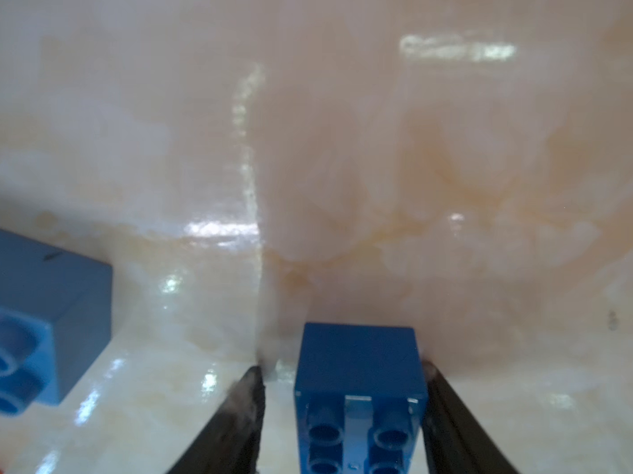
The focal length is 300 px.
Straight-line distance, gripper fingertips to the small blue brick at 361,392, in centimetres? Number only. 2.8
